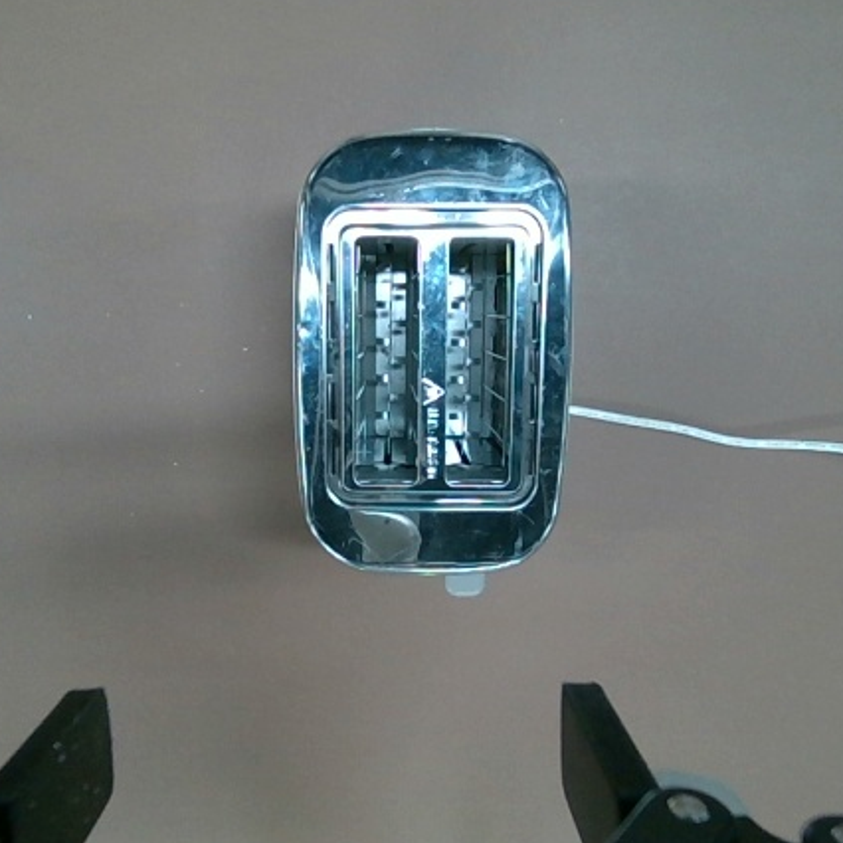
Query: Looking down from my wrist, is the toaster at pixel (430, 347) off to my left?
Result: Nope.
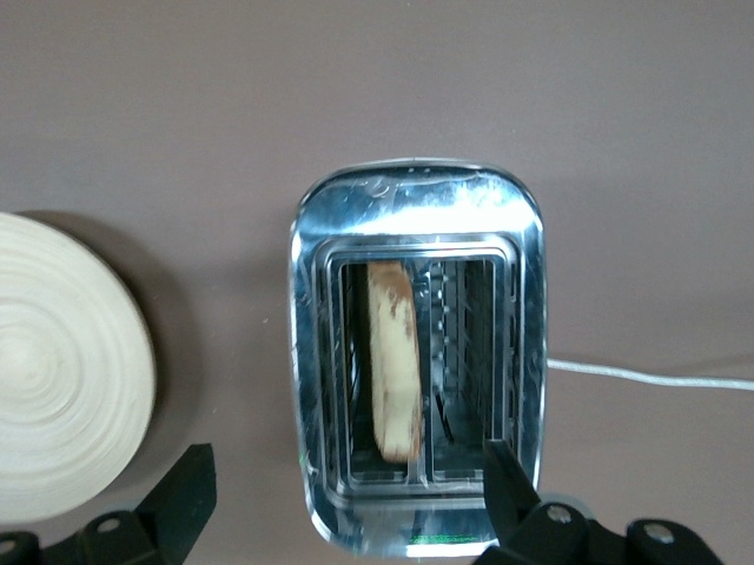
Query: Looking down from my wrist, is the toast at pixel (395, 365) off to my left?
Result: Nope.
